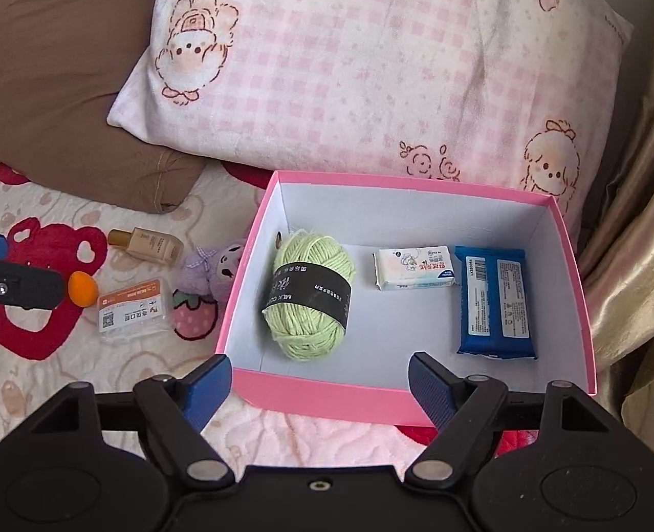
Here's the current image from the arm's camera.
**depth of the brown pillow at x=68, y=89
Answer in cm. Just the number.**
44.7

**60 centimetres — is the white tissue pack at x=416, y=269 closer than that to the camera? Answer yes or no.**
yes

**Distance of the blue pack at x=495, y=302 from the lens, in cm? Just the number.**
36.1

**Tell me which of the pink checked pillow at x=375, y=48 and the green yarn ball at x=309, y=290 sits nearer to the lens.**
green yarn ball

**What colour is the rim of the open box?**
The rim of the box is pink.

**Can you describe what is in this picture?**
A black gripper is in front of an open box on a bed, with yarn and two packs inside the box and pillows and small items around it.

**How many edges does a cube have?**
Twelve edges

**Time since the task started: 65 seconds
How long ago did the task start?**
65 seconds ago

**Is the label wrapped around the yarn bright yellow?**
No, the label around the yarn is black.

